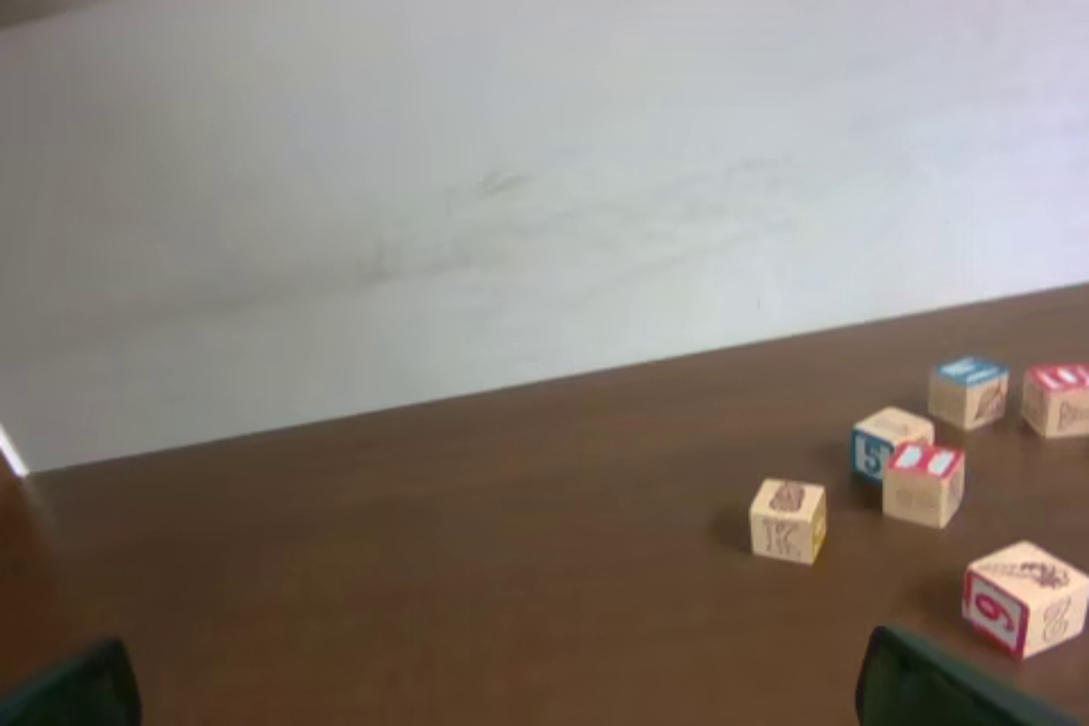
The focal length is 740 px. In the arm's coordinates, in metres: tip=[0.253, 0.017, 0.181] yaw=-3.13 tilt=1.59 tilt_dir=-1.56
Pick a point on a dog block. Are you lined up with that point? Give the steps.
Dog block: pixel (1069, 389)
Spot straight below the gripper: below the image
Gap right in the image ≈ 0.290 m
Gap up in the image ≈ 0.301 m
Image right, in the arm's axes = (cos(yaw), sin(yaw)) = (cos(-3.13), sin(-3.13)) = (-1.000, -0.012)
Image up, in the arm's axes = (-sin(yaw), cos(yaw)) = (0.012, -1.000)
Move = gap right × image right + gap up × image up = 0.290 × (-1.000, -0.012) + 0.301 × (0.012, -1.000) = (-0.286, -0.304) m
Target = tip + move = (0.253, 0.017) + (-0.286, -0.304) = (-0.033, -0.287) m
Distance to move = √((-0.286)² + (-0.304)²) = 0.417 m
Lined up (within 0.02 m)? 0.417 ≥ 0.02, so no
